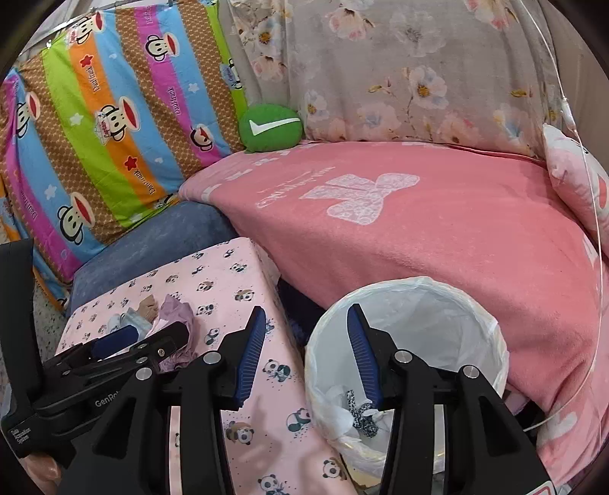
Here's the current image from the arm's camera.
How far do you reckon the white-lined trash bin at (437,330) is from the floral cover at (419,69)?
They're about 0.844 m apart.

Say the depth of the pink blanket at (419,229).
Approximately 0.366 m.

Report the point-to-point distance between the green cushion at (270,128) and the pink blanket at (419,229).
Straight line: 1.045 m.

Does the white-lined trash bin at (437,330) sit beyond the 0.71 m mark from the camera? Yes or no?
no

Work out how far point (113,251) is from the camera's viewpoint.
0.756 m or so.

